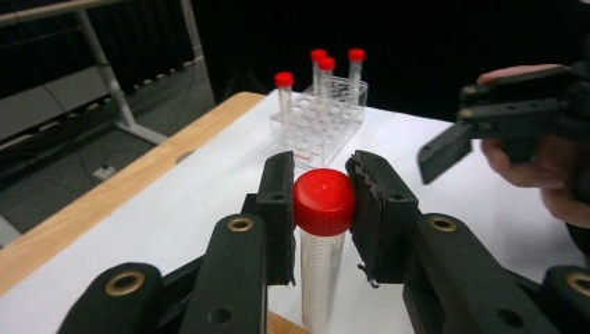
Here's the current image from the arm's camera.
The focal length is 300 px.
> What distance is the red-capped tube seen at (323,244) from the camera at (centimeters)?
8.9cm.
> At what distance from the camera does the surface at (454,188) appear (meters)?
Roughly 0.385m from the viewpoint.
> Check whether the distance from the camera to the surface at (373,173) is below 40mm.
Nope
